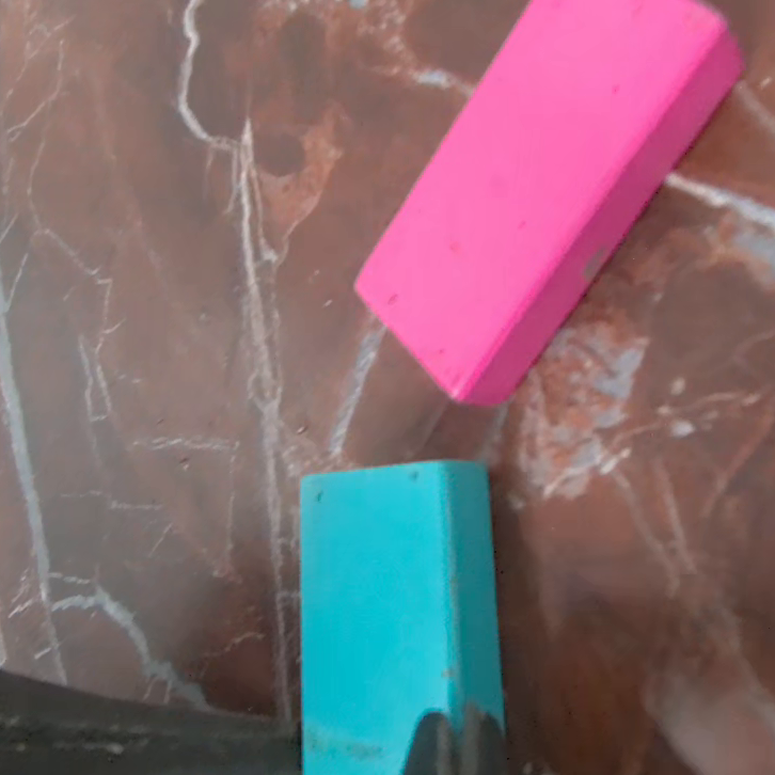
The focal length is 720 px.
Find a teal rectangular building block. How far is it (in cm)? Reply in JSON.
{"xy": [393, 564], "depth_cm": 10.7}
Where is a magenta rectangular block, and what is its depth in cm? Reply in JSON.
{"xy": [614, 70], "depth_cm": 10.0}
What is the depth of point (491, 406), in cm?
11.9
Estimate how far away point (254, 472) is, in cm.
14.6
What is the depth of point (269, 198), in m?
0.16
